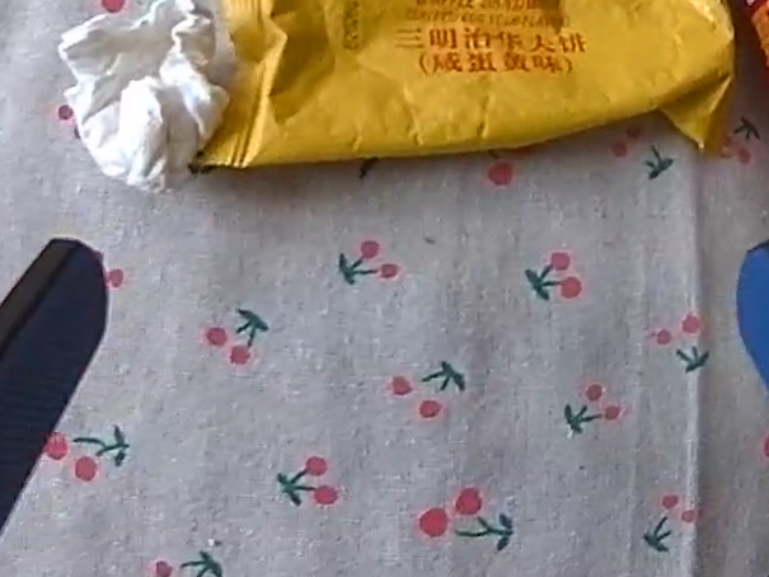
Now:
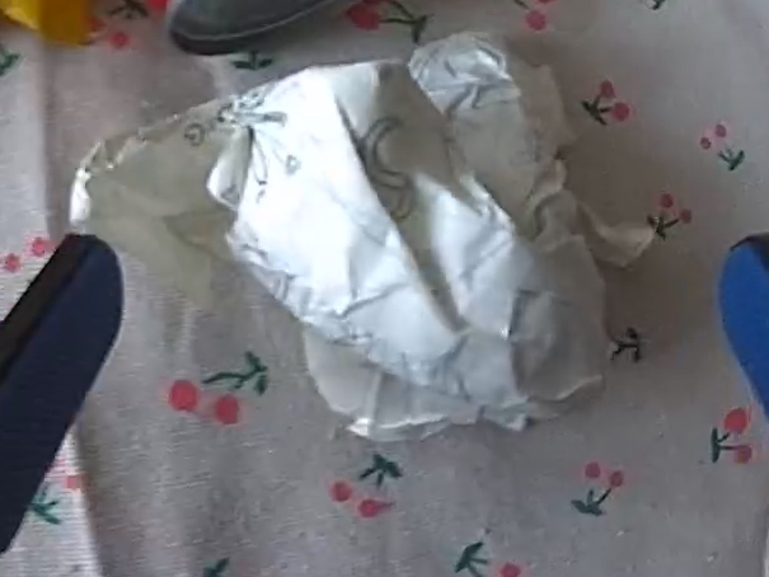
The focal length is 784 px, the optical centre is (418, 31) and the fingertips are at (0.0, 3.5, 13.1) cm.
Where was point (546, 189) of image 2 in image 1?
out of view
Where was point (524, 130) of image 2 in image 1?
out of view
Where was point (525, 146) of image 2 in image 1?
out of view
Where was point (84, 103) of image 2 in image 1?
[722, 208]
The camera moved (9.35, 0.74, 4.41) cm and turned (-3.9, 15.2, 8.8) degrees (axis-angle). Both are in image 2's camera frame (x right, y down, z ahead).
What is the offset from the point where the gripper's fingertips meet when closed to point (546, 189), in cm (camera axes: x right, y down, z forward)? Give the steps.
In image 1: out of view, so can't triangulate
Depth ~ 13.4 cm
Right of the camera = (x - centre x) * depth / focal length = (546 - 418) * 13.4 / 784 = 2.2 cm
Down from the camera = (y - centre y) * depth / focal length = (189 - 31) * 13.4 / 784 = 2.7 cm
From the fingertips = (right, down, depth) - fingertips = (2.2, 2.7, 13.4) - (0.0, 3.5, 13.1) = (2.2, -0.8, 0.3) cm
Would closing now pinch that exact spot? maybe
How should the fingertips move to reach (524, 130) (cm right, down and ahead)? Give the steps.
In image 1: out of view, so can't triangulate
Depth ~ 14.1 cm
Right of the camera = (x - centre x) * depth / focal length = (524 - 418) * 14.1 / 784 = 1.9 cm
Down from the camera = (y - centre y) * depth / focal length = (130 - 31) * 14.1 / 784 = 1.8 cm
From the fingertips = (right, down, depth) - fingertips = (1.9, 1.8, 14.1) - (0.0, 3.5, 13.1) = (1.9, -1.7, 1.0) cm
Would closing now pinch that exact spot? maybe
